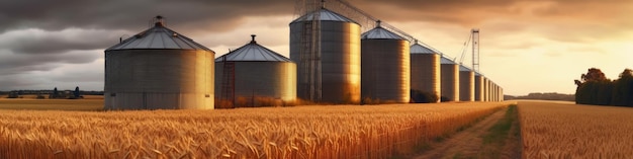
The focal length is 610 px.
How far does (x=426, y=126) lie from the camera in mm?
23781

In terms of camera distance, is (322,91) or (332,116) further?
(322,91)

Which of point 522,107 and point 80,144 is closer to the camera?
point 80,144

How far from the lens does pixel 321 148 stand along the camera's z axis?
12273 mm

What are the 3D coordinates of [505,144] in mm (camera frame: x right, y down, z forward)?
(7828, 2686, 25250)

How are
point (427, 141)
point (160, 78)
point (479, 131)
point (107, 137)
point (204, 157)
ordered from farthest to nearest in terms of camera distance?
point (160, 78), point (479, 131), point (427, 141), point (107, 137), point (204, 157)

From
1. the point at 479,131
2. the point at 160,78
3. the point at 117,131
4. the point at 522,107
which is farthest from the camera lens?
the point at 522,107

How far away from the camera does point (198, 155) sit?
8.57 metres

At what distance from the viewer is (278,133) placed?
12633 mm

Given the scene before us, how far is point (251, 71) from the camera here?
61.2 metres

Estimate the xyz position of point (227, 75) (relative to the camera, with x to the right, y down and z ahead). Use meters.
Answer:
(-9.09, -0.41, 61.78)

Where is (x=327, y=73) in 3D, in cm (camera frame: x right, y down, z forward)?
(126, -72, 7212)

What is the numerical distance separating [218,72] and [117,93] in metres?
16.6

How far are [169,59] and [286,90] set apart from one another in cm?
1798

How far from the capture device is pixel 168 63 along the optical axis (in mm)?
46719

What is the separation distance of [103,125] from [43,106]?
47246mm

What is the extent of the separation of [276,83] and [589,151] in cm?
5313

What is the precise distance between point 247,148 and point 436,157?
12.2 meters

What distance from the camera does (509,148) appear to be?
23.4 meters

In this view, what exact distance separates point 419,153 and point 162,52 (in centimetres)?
3041

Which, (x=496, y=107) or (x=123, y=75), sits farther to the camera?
(x=496, y=107)

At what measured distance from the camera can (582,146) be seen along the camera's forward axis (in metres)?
9.97

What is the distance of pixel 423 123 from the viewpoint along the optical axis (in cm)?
2361
